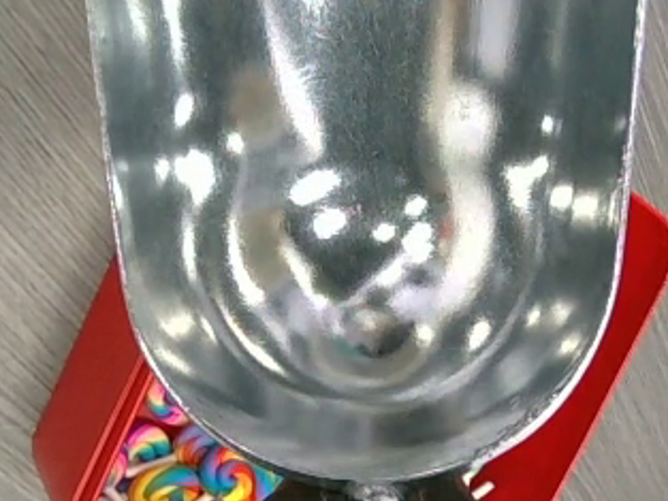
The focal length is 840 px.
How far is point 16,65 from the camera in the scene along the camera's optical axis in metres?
0.252

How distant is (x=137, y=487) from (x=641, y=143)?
0.855ft

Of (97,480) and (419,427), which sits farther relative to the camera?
(97,480)

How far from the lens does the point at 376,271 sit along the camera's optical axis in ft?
0.378

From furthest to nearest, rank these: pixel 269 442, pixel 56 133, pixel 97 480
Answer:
pixel 56 133
pixel 97 480
pixel 269 442

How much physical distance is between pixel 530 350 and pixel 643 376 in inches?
13.45

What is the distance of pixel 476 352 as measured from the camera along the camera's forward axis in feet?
0.370

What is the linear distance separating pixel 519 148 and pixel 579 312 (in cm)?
2.4

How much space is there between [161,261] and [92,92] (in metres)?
0.165

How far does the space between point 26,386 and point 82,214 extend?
59 millimetres

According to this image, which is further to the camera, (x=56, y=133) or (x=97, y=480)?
(x=56, y=133)

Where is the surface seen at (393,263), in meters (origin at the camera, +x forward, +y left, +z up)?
(0.115, -0.008, -0.002)

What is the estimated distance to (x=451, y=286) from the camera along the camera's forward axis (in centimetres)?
11.4

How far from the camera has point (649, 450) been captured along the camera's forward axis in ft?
1.439

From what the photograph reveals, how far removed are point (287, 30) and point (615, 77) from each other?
44 millimetres

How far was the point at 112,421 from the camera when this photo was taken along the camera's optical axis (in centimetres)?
23.3

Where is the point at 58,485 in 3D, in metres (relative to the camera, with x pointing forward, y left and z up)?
(0.246, 0.081, -0.069)

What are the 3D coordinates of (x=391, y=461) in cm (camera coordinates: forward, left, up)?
(10.6, -0.7, -2.7)

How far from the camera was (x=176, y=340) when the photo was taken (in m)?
0.112

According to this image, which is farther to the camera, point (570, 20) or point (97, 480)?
point (97, 480)

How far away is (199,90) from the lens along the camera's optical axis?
4.50 inches

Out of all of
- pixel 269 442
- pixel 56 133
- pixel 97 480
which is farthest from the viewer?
pixel 56 133

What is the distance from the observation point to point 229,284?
11.6cm
